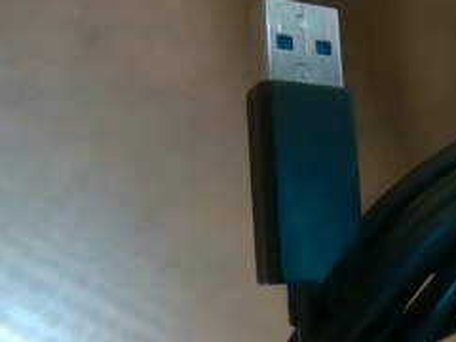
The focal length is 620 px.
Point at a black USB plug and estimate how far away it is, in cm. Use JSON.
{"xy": [299, 101], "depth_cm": 9.6}
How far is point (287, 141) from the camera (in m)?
0.094
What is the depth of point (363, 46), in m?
0.205
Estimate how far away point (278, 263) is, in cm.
9.2
